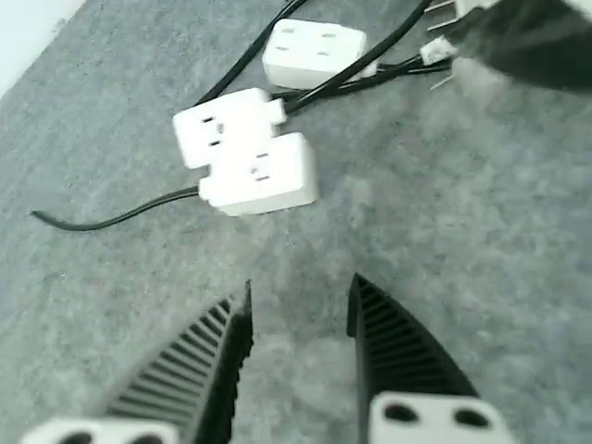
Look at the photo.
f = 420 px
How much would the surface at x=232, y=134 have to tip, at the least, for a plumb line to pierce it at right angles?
roughly 18°
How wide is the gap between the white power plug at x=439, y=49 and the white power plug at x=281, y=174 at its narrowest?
roughly 7cm
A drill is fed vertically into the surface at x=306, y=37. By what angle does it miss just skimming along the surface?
roughly 80°
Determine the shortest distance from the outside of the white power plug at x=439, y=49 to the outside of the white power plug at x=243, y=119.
roughly 7cm
